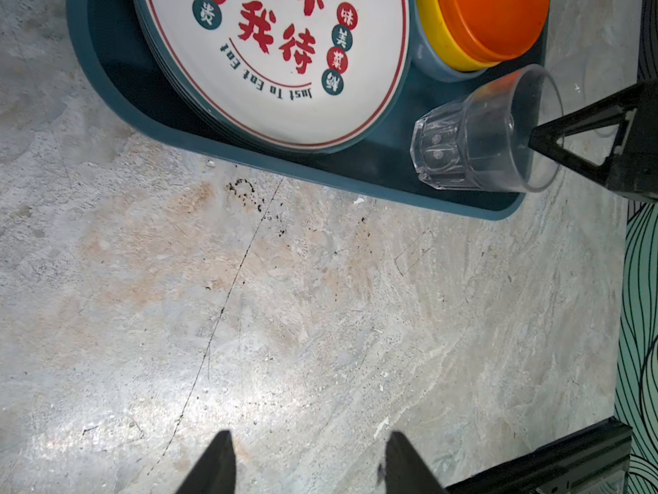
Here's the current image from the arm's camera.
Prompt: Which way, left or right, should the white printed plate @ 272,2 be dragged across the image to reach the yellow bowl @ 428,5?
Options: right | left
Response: right

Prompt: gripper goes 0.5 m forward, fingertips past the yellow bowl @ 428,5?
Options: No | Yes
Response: Yes

